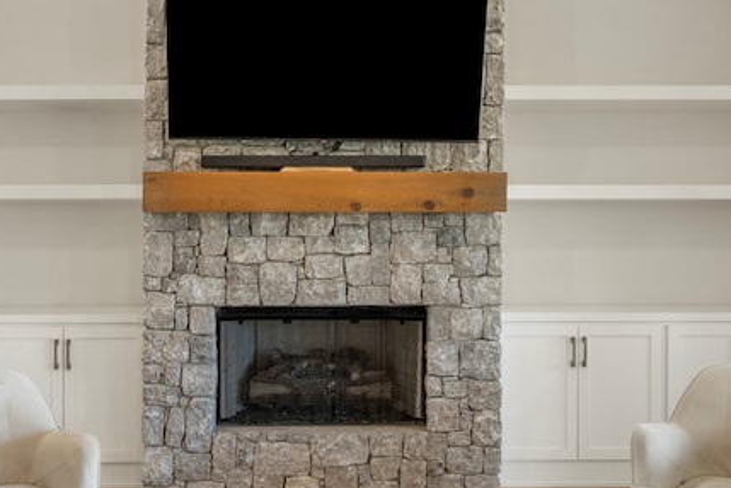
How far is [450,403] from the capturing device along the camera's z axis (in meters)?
4.01

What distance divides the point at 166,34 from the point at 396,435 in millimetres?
2207

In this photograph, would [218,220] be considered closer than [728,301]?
Yes

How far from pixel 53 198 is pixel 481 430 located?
243 cm

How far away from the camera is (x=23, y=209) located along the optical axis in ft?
14.9

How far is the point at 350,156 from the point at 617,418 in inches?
75.3

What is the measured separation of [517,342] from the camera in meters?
4.20

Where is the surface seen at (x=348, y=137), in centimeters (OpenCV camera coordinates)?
(-8, -51, 389)

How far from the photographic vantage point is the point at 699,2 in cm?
474

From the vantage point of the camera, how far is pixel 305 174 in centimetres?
375

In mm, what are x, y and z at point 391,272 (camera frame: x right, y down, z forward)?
(121, 135, 3965)

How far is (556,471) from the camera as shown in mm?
4283

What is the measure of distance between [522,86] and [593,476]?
6.81 ft

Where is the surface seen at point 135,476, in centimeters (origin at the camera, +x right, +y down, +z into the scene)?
(-116, 118, 412)

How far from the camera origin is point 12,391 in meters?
3.03

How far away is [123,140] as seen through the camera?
455cm

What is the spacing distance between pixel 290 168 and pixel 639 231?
2.17 meters

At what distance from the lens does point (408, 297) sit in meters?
3.98

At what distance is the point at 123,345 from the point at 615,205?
112 inches

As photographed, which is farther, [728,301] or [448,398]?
[728,301]
